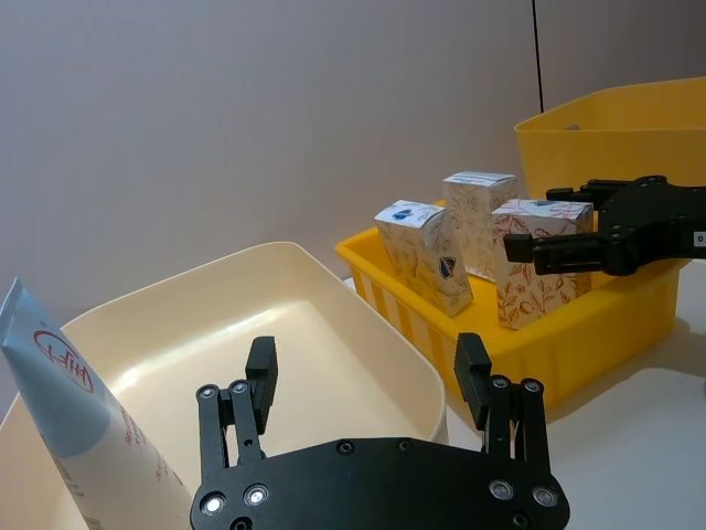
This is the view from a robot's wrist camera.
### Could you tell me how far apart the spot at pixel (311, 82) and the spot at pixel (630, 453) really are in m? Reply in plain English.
The spot at pixel (311, 82) and the spot at pixel (630, 453) are 0.410 m apart.

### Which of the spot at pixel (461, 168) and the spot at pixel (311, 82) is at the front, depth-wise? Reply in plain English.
Between the spot at pixel (461, 168) and the spot at pixel (311, 82), the one more in the foreground is the spot at pixel (311, 82).

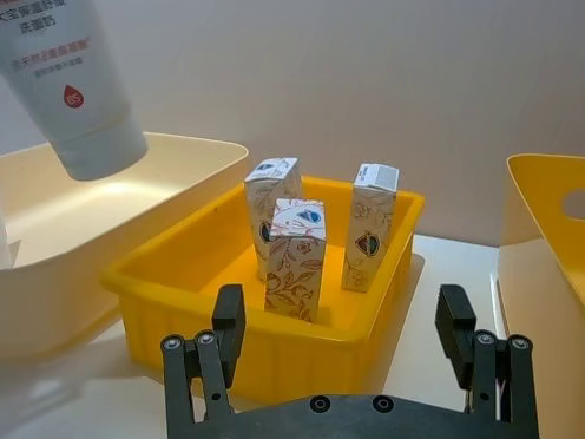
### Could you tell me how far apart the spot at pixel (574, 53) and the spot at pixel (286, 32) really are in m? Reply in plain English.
The spot at pixel (574, 53) and the spot at pixel (286, 32) are 0.286 m apart.

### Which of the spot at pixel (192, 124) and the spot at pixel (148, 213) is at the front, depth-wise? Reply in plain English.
Between the spot at pixel (192, 124) and the spot at pixel (148, 213), the one more in the foreground is the spot at pixel (148, 213).

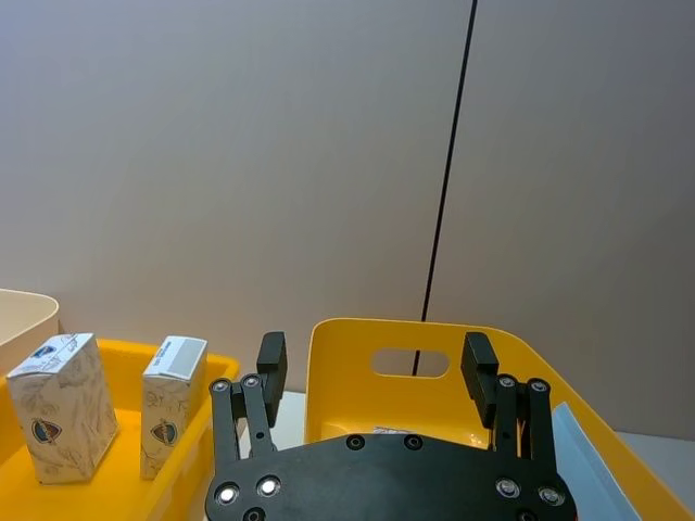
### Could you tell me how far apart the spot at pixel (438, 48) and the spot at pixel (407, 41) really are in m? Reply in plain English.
The spot at pixel (438, 48) and the spot at pixel (407, 41) are 0.027 m apart.

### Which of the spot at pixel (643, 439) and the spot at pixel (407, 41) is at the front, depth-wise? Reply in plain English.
Between the spot at pixel (643, 439) and the spot at pixel (407, 41), the one more in the foreground is the spot at pixel (407, 41).

